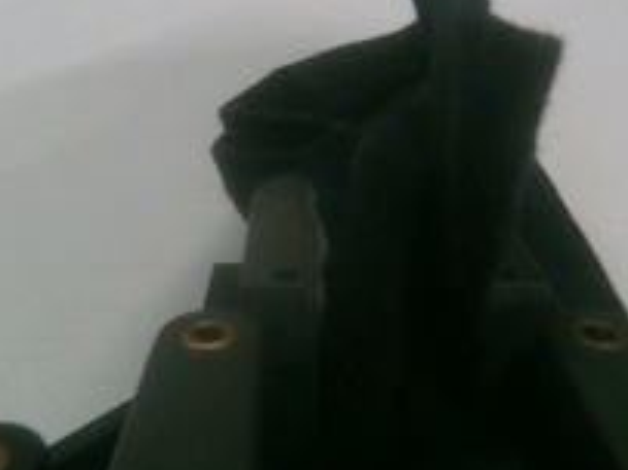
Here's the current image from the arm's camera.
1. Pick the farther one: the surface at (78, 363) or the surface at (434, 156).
the surface at (78, 363)
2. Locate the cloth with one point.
(450, 128)
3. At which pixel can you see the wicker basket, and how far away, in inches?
no wicker basket in view
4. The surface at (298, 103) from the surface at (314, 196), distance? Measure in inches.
~1.1 in
